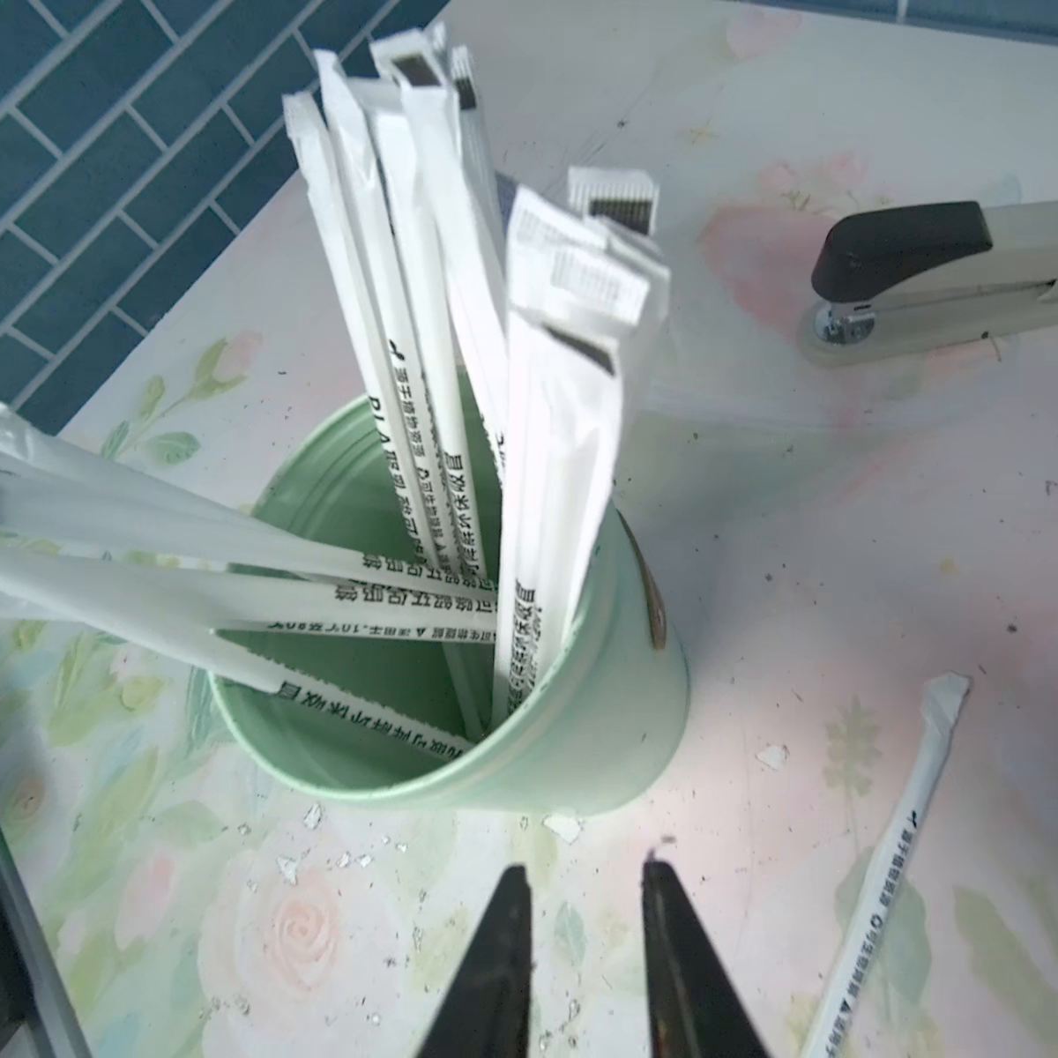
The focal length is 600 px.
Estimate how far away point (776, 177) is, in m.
0.36
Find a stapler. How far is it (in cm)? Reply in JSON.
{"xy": [937, 273], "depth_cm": 26.1}
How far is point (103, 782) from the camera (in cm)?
34.3
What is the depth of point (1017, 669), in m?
0.23
